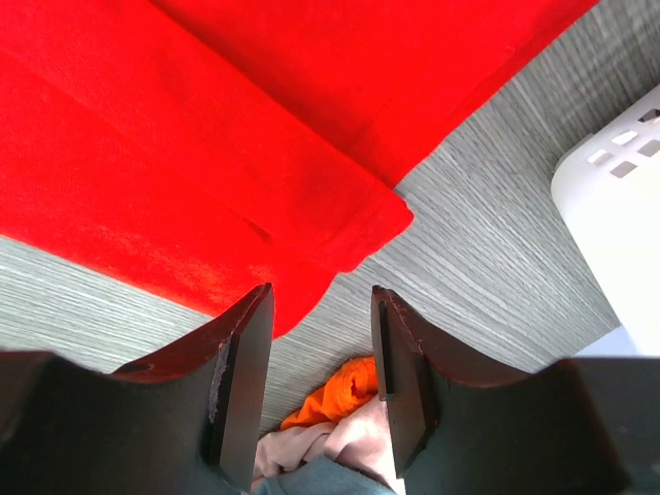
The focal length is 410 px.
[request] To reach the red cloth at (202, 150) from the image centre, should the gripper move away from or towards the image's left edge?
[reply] Towards
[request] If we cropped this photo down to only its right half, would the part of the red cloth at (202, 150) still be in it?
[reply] No
